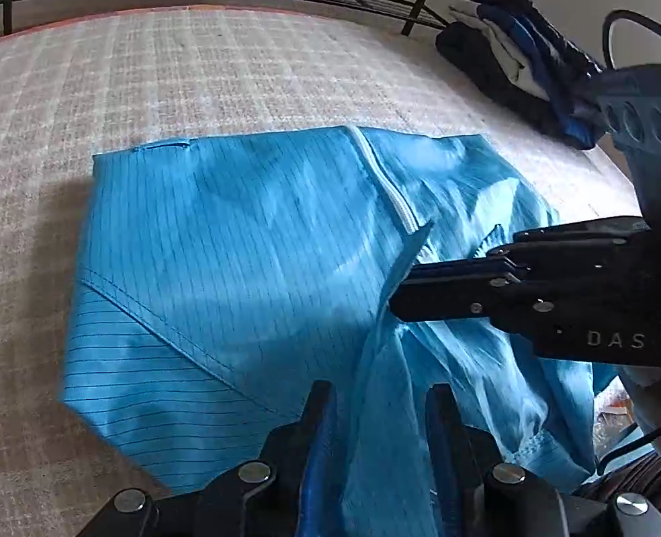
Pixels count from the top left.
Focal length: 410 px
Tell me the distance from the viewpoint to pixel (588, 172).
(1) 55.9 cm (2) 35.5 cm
(1)
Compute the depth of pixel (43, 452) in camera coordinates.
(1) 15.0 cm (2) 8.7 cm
(1)
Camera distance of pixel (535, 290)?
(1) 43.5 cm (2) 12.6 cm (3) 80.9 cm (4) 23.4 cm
(2)
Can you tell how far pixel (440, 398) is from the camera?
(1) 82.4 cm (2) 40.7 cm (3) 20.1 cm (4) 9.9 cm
(4)
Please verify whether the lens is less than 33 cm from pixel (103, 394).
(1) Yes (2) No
(1)
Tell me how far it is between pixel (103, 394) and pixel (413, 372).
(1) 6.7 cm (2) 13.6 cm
(2)
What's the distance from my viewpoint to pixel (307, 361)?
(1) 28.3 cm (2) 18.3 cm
(2)
